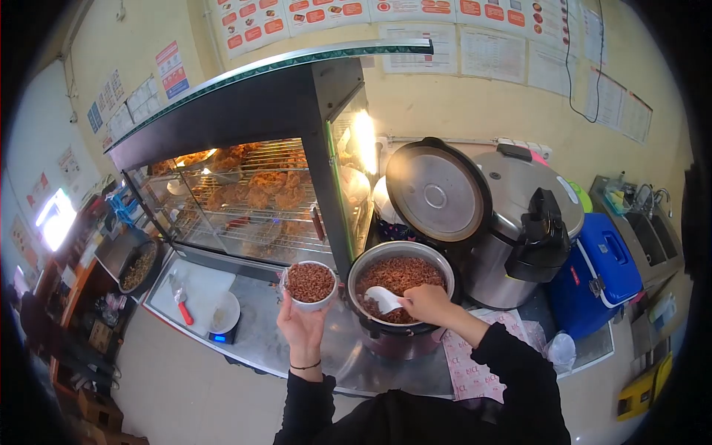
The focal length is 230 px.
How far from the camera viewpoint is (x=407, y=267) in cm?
55.4

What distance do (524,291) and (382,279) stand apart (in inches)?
17.69

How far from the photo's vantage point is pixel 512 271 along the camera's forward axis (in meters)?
0.385

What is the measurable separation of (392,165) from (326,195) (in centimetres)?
20.9

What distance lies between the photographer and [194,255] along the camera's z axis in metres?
0.842

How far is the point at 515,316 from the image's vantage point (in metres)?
0.513

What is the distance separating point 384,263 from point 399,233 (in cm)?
14.3

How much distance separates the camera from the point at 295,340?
32.2cm

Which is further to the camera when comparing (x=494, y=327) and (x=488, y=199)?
(x=488, y=199)

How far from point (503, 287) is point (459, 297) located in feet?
0.479

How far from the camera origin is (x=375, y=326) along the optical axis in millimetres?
414

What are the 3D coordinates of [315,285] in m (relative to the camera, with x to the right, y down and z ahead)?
(-0.058, 0.106, 0.361)

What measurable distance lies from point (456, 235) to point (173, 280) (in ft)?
3.623

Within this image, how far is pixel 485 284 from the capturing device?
551 mm

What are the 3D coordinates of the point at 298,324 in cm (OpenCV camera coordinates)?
(-8.5, 16.7, 33.6)

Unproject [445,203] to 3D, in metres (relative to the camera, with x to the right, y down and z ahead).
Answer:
(0.209, -0.038, 0.477)

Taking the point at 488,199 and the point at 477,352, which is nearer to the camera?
the point at 477,352

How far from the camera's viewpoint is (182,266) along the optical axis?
86.4cm

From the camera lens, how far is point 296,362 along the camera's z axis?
1.041ft

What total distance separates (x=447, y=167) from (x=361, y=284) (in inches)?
12.53
